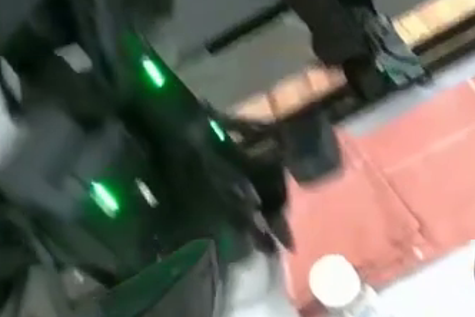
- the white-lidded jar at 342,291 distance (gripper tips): 0.335 m
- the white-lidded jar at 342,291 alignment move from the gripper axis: 0.021 m right, then 0.194 m down
